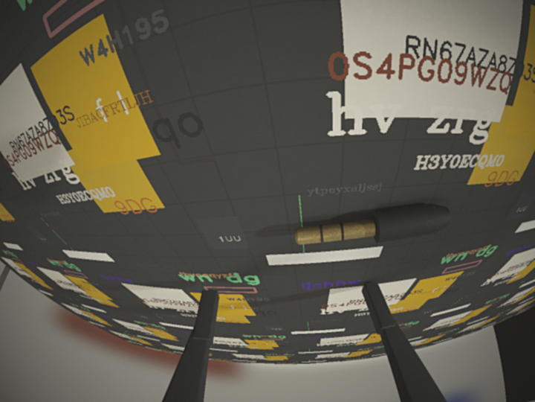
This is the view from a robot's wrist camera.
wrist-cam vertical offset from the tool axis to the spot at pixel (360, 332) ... down: 13 centimeters
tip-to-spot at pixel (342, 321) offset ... right: 5 centimeters, down: 8 centimeters, forward: 3 centimeters
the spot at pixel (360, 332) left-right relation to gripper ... right
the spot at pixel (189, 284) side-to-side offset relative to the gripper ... left: 6 centimeters
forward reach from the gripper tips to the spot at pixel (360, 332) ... 4 centimeters
